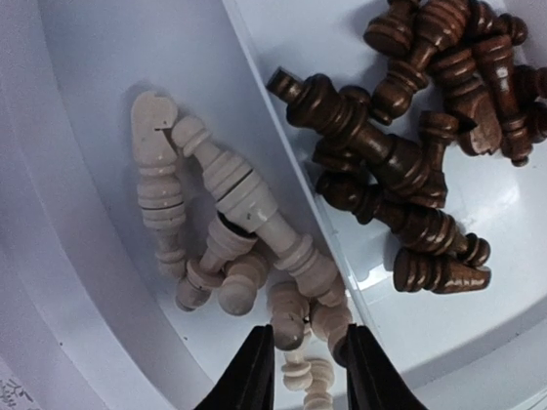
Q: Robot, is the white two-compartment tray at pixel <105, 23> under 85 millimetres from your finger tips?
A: no
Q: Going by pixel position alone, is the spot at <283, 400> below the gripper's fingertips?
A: yes
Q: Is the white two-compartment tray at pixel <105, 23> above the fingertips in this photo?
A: yes
